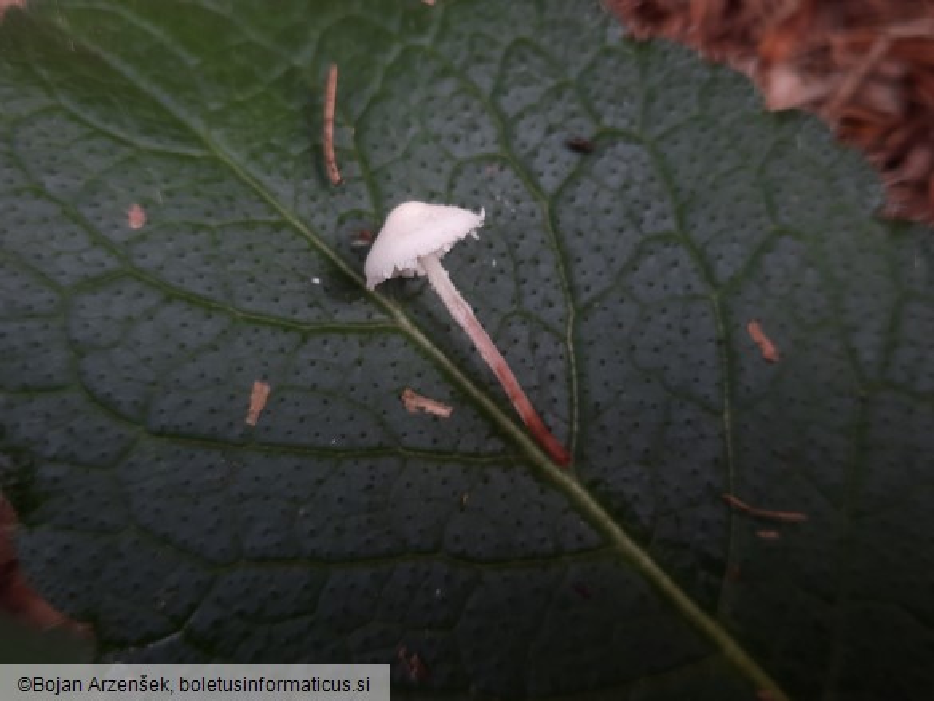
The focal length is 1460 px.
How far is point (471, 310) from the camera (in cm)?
15.4
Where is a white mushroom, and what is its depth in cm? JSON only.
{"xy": [422, 256], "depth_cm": 14.9}
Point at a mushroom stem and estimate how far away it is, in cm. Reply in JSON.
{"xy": [492, 356], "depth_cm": 15.2}
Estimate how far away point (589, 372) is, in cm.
15.3
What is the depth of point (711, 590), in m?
0.149
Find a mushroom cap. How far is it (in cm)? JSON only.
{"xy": [417, 238], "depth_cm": 14.7}
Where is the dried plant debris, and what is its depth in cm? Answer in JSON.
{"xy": [331, 125], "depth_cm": 15.6}
